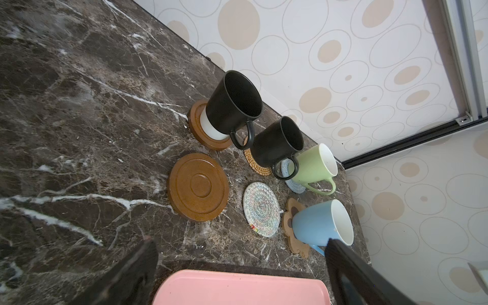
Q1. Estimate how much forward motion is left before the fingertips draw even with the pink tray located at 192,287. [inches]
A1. 2.7 in

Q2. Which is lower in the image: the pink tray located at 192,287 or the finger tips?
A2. the pink tray located at 192,287

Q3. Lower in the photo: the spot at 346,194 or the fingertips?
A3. the fingertips

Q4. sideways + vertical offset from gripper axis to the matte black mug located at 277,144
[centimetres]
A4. right: 7.8 cm, down: 5.8 cm

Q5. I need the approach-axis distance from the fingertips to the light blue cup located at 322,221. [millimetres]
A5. 181 mm

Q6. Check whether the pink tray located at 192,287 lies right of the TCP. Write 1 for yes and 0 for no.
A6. 0

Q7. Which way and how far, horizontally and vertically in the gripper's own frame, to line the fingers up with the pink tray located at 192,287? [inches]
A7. left: 2.6 in, down: 6.6 in

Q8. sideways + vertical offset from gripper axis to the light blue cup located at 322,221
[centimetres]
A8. right: 16.4 cm, down: 17.8 cm

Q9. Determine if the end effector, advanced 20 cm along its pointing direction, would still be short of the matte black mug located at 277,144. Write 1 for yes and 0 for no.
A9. 1

